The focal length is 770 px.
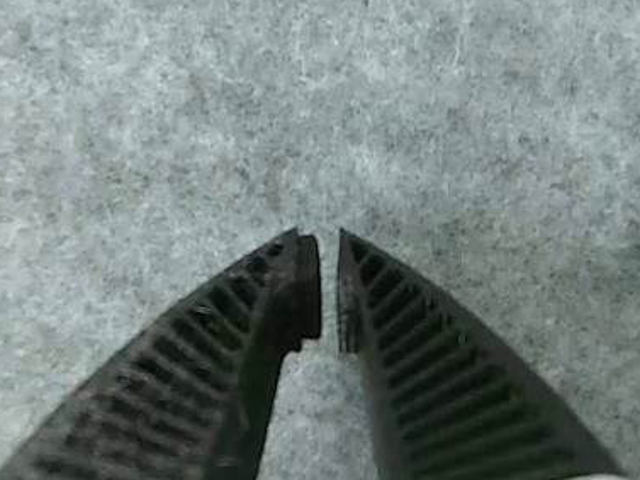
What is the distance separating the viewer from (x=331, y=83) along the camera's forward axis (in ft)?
0.449

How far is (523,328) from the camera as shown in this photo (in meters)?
0.139

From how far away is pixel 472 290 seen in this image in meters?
0.139

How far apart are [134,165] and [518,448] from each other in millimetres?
84

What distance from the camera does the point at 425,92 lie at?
136 millimetres

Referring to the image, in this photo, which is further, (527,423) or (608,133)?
(608,133)

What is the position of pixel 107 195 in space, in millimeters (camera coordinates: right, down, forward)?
(-38, -8, 141)

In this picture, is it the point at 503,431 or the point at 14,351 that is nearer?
the point at 503,431

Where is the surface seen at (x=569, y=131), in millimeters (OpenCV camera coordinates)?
(45, -19, 136)

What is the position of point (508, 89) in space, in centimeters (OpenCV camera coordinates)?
(3.4, -2.7, 13.5)

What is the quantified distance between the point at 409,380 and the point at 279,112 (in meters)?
0.059

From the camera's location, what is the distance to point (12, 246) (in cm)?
14.2

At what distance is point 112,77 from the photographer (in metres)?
0.139

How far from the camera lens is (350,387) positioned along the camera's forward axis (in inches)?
5.54

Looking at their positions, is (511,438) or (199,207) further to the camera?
(199,207)

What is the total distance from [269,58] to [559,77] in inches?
2.05

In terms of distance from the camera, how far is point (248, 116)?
0.138 m

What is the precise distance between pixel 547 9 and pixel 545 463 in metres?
0.083

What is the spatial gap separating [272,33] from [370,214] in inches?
1.47

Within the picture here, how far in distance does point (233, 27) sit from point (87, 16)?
2.7 cm

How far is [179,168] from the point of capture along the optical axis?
139 mm
